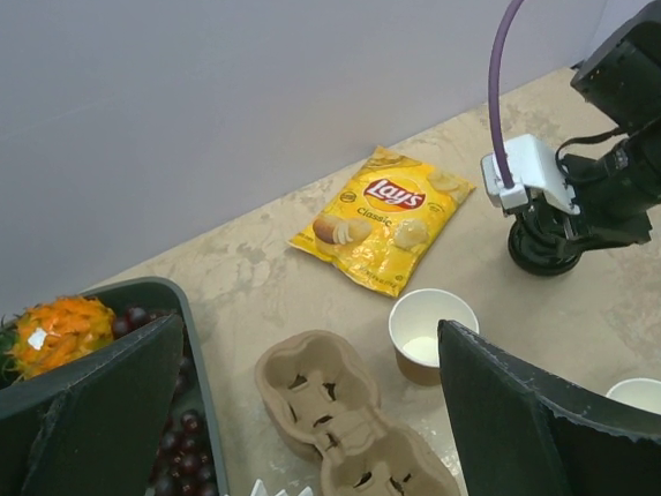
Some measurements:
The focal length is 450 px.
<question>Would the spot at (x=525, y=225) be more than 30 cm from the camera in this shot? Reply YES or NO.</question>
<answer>YES</answer>
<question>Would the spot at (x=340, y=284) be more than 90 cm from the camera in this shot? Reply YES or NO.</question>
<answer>NO</answer>
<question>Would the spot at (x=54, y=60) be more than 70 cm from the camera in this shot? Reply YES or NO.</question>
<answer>NO</answer>
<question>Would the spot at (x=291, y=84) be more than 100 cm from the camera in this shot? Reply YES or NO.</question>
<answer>NO</answer>
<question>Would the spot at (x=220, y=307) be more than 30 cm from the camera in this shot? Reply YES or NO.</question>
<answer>YES</answer>
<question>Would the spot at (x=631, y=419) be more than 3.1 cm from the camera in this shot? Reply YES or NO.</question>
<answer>YES</answer>
